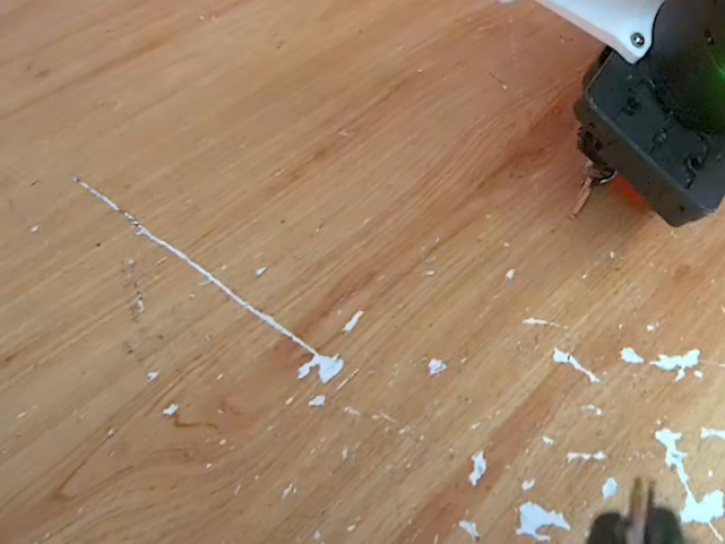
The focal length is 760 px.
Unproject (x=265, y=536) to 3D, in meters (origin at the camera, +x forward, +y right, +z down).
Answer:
(0.316, -0.027, 0.084)

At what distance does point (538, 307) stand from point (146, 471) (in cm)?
15.7

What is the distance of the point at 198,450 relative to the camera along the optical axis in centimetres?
34.2

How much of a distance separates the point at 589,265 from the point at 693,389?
7.3 centimetres

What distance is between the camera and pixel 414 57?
455 mm

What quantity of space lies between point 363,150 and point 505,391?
6.05 inches

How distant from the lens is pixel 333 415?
33.5cm

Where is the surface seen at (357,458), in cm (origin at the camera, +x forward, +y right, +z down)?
(32.3, 0.3, 6.4)

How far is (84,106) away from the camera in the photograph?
478 millimetres

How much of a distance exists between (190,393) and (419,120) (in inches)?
6.40

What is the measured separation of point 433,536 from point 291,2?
1.084ft

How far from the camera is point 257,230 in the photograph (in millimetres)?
401

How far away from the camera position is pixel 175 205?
1.381ft

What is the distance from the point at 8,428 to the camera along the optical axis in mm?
368

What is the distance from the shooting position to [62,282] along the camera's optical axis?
1.331 feet

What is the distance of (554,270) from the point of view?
1.139 feet

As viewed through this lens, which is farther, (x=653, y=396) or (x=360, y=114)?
(x=360, y=114)

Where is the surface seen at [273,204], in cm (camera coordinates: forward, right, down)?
(40.8, -3.8, -3.3)

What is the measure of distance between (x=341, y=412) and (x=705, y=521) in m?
0.146
